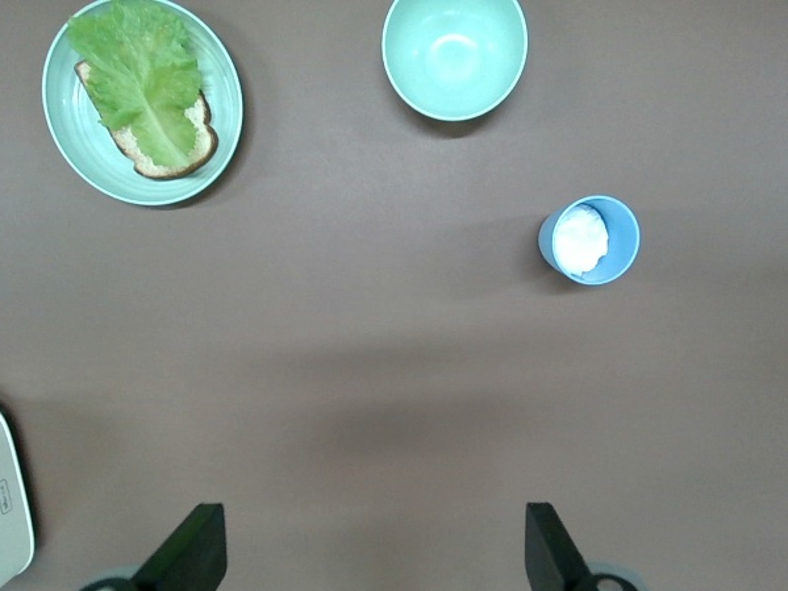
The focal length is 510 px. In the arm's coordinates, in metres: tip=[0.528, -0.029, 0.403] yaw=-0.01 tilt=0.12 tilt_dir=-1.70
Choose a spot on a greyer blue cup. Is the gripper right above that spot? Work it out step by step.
Greyer blue cup: at (620, 220)
Going straight down, the gripper lands at: (405, 302)
Gap right in the image ~ 0.216 m
Gap up in the image ~ 0.085 m
Image right, in the arm's axes = (cos(yaw), sin(yaw)) = (cos(-0.01), sin(-0.01)) = (1.000, -0.010)
Image up, in the arm's axes = (-sin(yaw), cos(yaw)) = (0.010, 1.000)
Move = gap right * image right + gap up * image up = 0.216 * (1.000, -0.010) + 0.085 * (0.010, 1.000) = (0.217, 0.083) m
New position = tip + move = (0.528, -0.029) + (0.217, 0.083) = (0.745, 0.054) m
Length of the move = sqrt(0.217**2 + 0.083**2) = 0.232 m
Lined up (within 0.02 m)? 0.232 >= 0.02, so no
